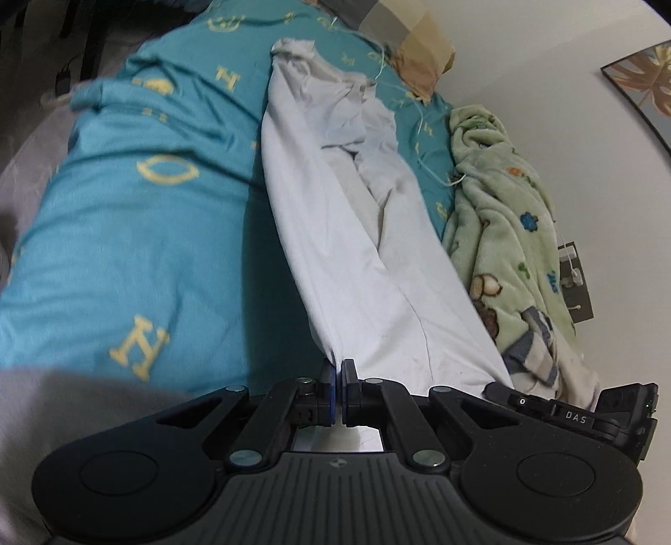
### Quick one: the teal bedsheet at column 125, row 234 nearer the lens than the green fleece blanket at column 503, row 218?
Yes

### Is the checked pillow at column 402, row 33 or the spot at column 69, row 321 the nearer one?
The closer one is the spot at column 69, row 321.

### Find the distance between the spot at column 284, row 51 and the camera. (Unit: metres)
Looks like 0.436 metres.

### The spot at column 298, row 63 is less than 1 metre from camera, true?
Yes

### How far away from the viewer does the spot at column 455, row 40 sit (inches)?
39.1 inches from the camera.

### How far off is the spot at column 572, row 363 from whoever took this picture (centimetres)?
It's about 48.9 centimetres away.

